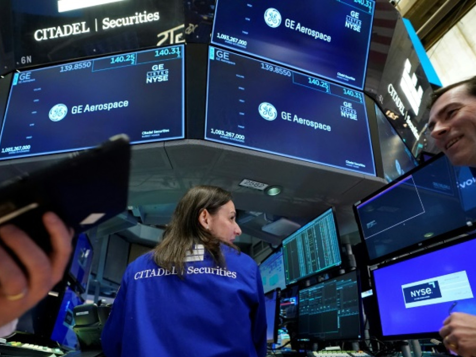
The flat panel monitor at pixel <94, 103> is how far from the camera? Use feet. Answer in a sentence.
The depth of the flat panel monitor at pixel <94, 103> is 8.4 feet.
